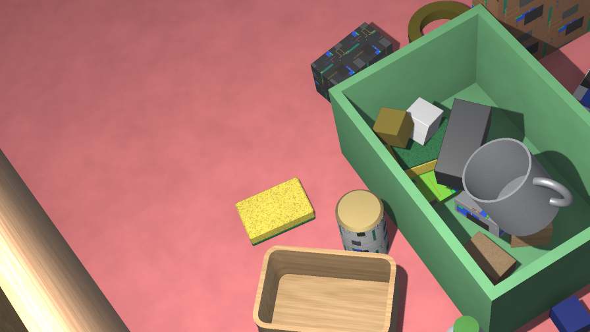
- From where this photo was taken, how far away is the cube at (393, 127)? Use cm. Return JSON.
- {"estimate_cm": 115.8}
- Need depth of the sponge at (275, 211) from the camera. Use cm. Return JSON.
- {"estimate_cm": 126.6}
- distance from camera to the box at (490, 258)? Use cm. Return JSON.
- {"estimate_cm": 116.5}
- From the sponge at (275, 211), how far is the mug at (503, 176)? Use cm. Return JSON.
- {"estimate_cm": 34.6}
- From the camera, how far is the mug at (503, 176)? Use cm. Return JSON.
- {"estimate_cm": 111.3}
